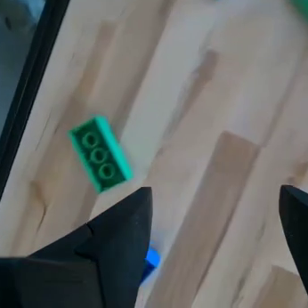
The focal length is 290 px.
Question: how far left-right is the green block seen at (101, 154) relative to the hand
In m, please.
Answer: Laterally, the green block seen at (101, 154) lies away from the gripper tips by 0.095 m left.

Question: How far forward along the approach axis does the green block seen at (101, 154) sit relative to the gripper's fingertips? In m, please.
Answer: The approach-axis offset between the TCP and the green block seen at (101, 154) is 0.153 m.

